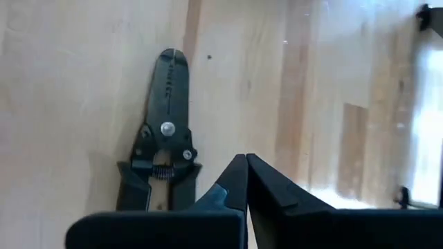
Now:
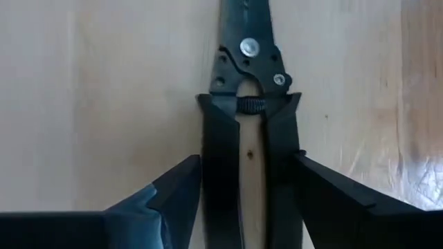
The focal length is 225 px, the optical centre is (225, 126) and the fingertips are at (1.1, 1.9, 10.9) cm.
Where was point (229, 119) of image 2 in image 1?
[144, 183]
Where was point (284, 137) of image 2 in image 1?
[187, 198]
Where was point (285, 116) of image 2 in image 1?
[187, 183]
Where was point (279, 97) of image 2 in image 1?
[186, 166]
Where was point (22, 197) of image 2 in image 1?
out of view
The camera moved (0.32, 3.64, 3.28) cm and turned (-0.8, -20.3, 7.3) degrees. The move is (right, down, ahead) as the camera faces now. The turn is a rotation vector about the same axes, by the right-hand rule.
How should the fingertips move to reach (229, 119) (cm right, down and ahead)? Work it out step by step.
In image 1: (144, 183)
Lens distortion: small
Corrected for the turn = (144, 183) rotated by (0.8, 20.3, -7.3) degrees = (234, 181)
Disparity in y = 181 - 119 = 62 px
Pixels from centre = 181 - 126 = 55 px
Depth = (focal length × move down - pixels from centre × move ahead) / disparity = (225 × 3.64 - 55 × 3.28) / 62 = (819 - 180.4) / 62 = 638.6 / 62 = 10.3 cm
Right of the camera = (x - centre x) × depth / focal length = (229 - 225) × 10.3 / 225 = 0.2 cm
Down from the camera = (y - centre y) × depth / focal length = (119 - 126) × 10.3 / 225 = -0.3 cm
Offset = (right, down, depth) - fingertips = (0.2, -0.3, 10.3) - (1.1, 1.9, 10.9) = (-0.9, -2.2, -0.6) cm
If I closed now, would that point be between the fingertips? no
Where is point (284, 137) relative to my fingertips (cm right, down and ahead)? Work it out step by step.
In image 1: (187, 198)
Lens distortion: small
Corrected for the turn = (187, 198) rotated by (0.8, 20.3, -7.3) degrees = (277, 194)
Disparity in y = 194 - 137 = 57 px
Pixels from centre = 194 - 126 = 68 px
Depth = (focal length × move down - pixels from centre × move ahead) / disparity = (225 × 3.64 - 68 × 3.28) / 57 = (819 - 223.04) / 57 = 595.96 / 57 = 10.5 cm
Right of the camera = (x - centre x) × depth / focal length = (284 - 225) × 10.5 / 225 = 2.8 cm
Down from the camera = (y - centre y) × depth / focal length = (137 - 126) × 10.5 / 225 = 0.5 cm
Offset = (right, down, depth) - fingertips = (2.8, 0.5, 10.5) - (1.1, 1.9, 10.9) = (1.7, -1.4, -0.4) cm
If I closed now, would that point be between the fingertips? maybe
